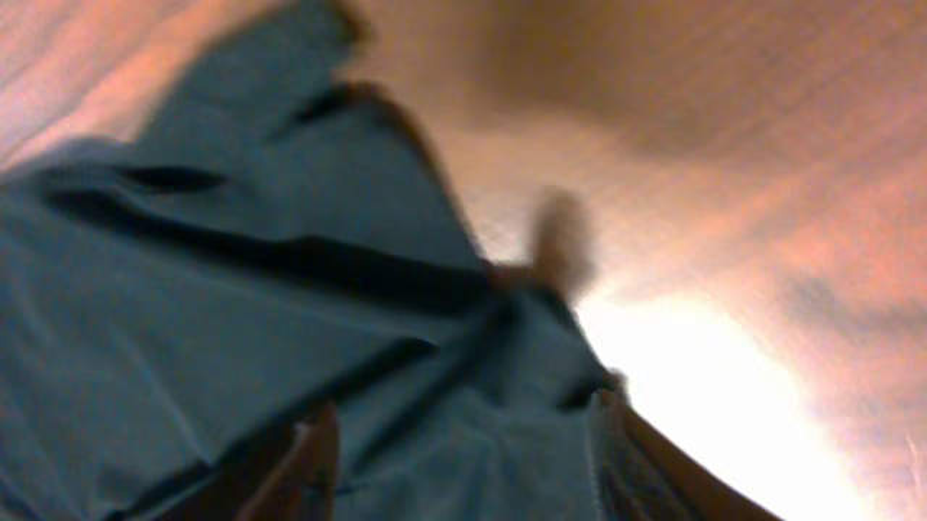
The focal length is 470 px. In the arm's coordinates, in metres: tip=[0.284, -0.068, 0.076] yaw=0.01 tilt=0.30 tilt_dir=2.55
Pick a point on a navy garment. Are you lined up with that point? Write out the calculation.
Navy garment: pixel (242, 282)
Where the gripper would land: (518, 293)
Error right in the image ≈ -0.122 m
Error up in the image ≈ -0.006 m, ignoring height (the point only appears above the landing spot because of the viewpoint)
Image right, in the arm's axes = (cos(yaw), sin(yaw)) = (cos(0.01), sin(0.01)) = (1.000, 0.010)
Image up, in the arm's axes = (-sin(yaw), cos(yaw)) = (-0.010, 1.000)
Move = error right * image right + error up * image up = -0.122 * (1.000, 0.010) + (-0.006) * (-0.010, 1.000) = (-0.122, -0.007) m
New position = tip + move = (0.284, -0.068) + (-0.122, -0.007) = (0.162, -0.075) m
Distance to move = sqrt((-0.122)^2 + (-0.007)^2) = 0.122 m
Lined up (within 0.02 m)? 0.122 >= 0.02, so no
